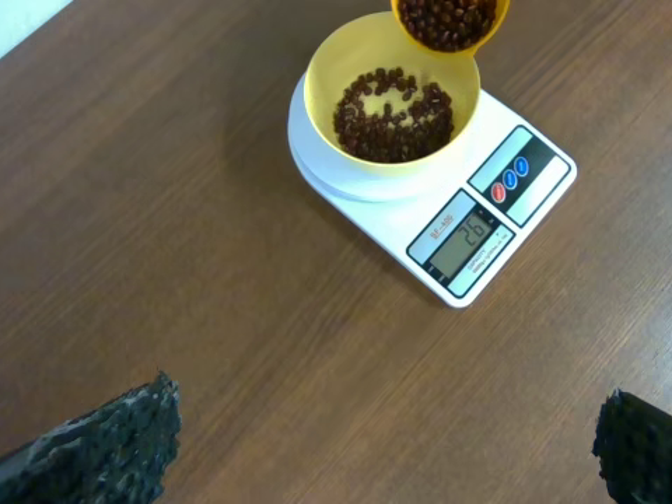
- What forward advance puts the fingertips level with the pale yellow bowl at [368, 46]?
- 302 mm.
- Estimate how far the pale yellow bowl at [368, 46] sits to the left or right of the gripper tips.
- 20 mm left.
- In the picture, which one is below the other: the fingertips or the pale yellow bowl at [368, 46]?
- The fingertips.
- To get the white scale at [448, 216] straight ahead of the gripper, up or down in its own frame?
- Down.
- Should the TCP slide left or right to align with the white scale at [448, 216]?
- Right.
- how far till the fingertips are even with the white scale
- 254 mm.
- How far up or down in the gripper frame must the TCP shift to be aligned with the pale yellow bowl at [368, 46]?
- 61 mm up.
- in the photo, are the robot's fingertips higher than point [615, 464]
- Yes.
